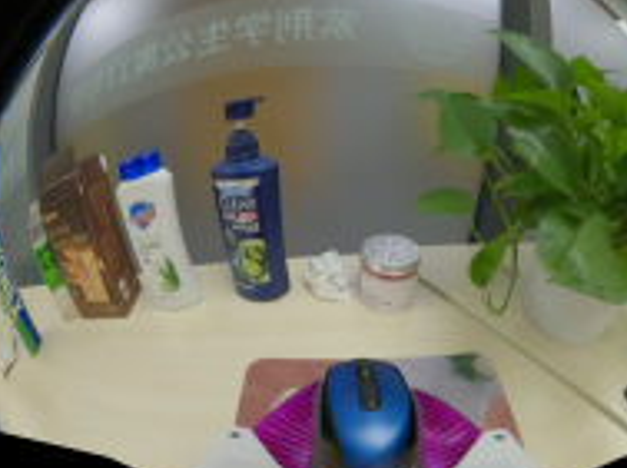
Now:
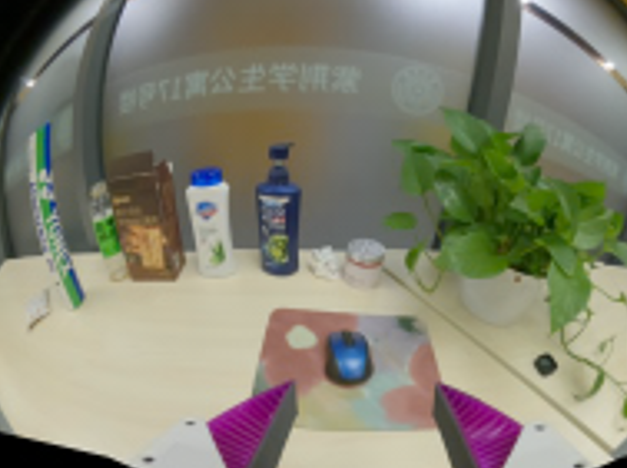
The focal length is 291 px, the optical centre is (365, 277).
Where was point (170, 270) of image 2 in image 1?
[118, 304]
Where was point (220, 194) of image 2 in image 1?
[158, 187]
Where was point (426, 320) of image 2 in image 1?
[491, 355]
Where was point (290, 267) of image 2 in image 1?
[275, 287]
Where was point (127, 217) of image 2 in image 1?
[58, 239]
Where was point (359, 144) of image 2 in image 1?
[365, 104]
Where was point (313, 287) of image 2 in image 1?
[314, 315]
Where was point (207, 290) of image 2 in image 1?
[162, 331]
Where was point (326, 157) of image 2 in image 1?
[320, 125]
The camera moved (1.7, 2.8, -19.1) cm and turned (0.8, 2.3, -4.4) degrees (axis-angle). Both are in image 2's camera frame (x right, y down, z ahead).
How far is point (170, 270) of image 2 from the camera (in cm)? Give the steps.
Same point in image 1: (118, 304)
Lens distortion: too large to triangulate
Estimated depth ≈ 45.8 cm
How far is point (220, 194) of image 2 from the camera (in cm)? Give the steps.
Same point in image 1: (158, 187)
Lens distortion: too large to triangulate
Estimated depth ≈ 41.9 cm
